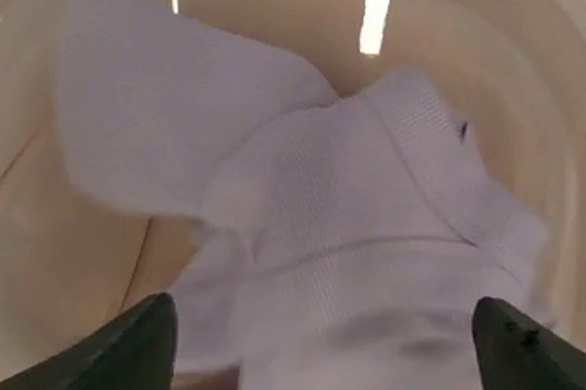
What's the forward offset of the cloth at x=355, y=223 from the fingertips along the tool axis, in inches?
about 8.3 inches
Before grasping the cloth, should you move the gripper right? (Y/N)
Y
